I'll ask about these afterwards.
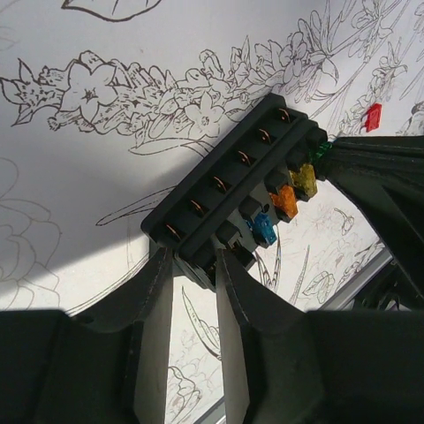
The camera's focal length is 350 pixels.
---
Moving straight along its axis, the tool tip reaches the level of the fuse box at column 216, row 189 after 1.1 inches.
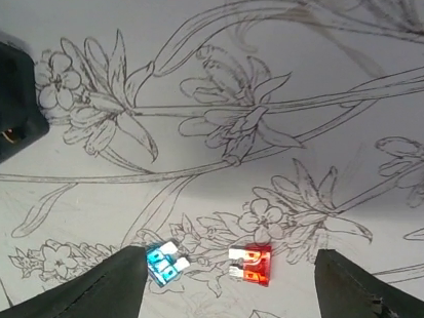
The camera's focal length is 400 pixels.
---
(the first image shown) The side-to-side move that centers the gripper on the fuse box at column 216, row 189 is 0.6 inches to the right.
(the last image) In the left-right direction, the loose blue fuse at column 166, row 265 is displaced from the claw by 1.0 inches to the left.
